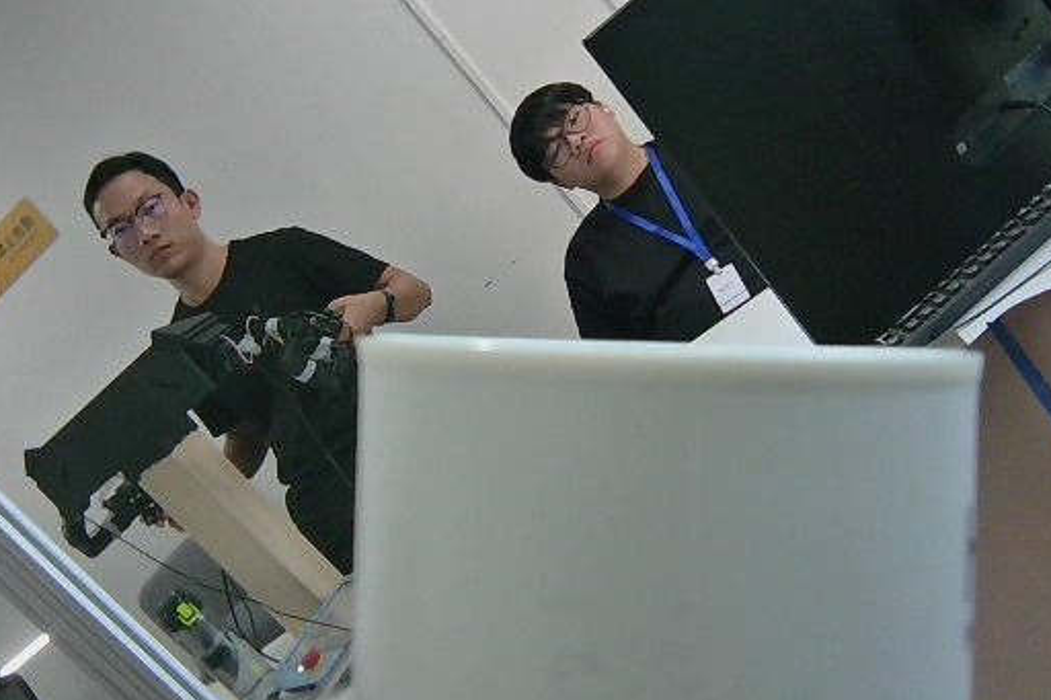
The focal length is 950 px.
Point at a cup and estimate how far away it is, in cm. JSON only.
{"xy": [655, 565], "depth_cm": 9.5}
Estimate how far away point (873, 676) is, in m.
0.101
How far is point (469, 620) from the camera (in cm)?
10.1
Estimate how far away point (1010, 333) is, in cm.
66.5
